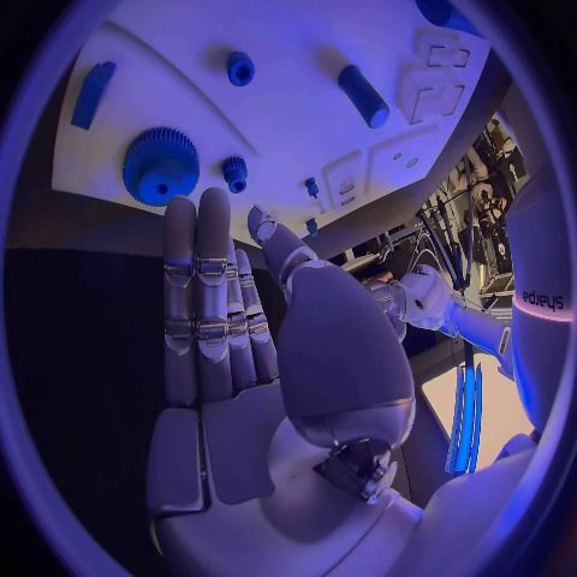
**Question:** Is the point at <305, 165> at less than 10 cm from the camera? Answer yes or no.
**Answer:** no

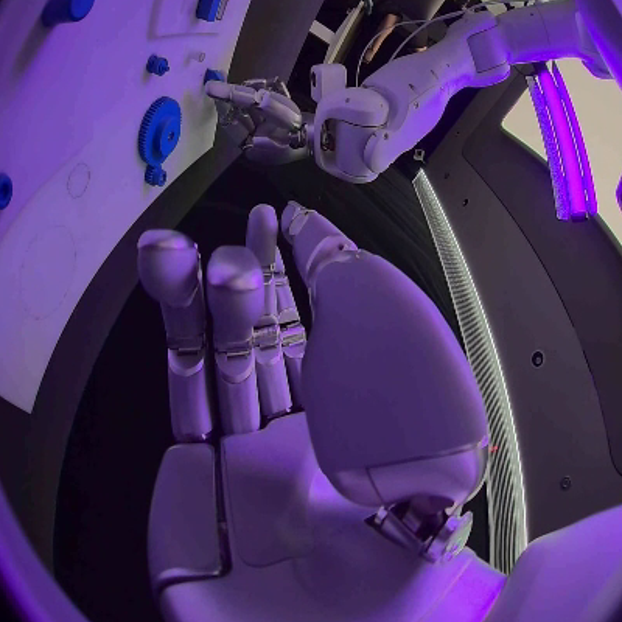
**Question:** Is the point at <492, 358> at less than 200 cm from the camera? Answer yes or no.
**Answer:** yes

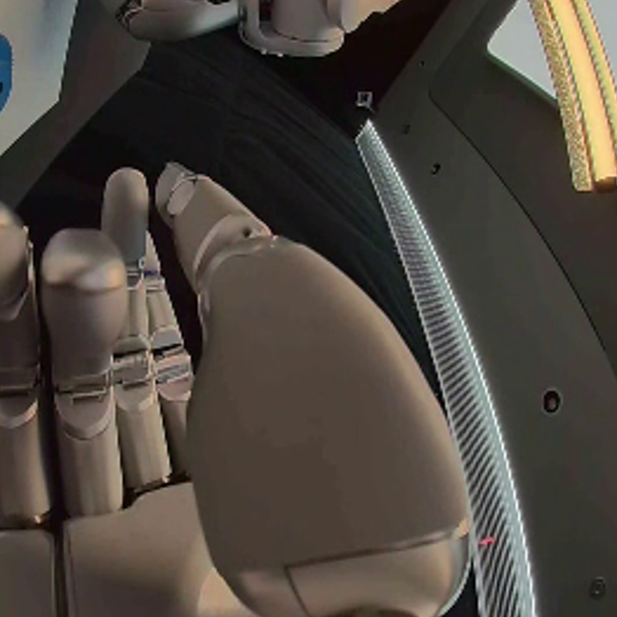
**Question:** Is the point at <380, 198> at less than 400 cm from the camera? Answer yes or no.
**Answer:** yes

